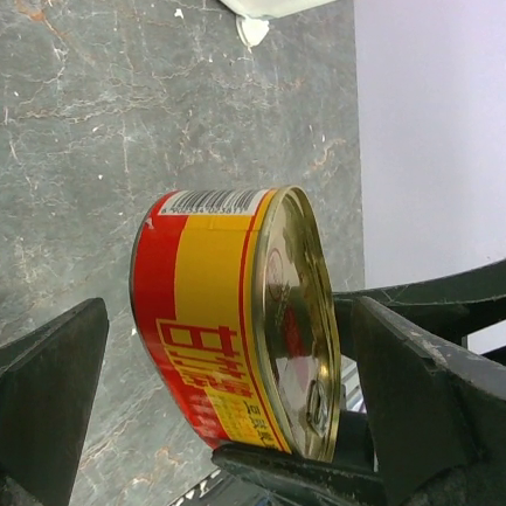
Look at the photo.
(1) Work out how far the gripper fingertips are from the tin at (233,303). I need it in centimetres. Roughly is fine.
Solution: 3 cm
